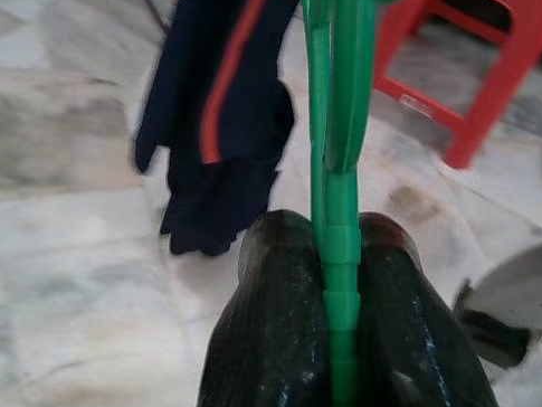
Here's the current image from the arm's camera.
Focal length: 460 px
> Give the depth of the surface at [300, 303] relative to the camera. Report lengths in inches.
The camera is 2.5 inches from the surface at [300, 303].
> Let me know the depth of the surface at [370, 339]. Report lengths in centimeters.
6.1 centimeters or so.
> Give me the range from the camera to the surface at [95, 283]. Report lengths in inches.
33.5 inches or so.
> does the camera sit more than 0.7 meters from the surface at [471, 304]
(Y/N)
N
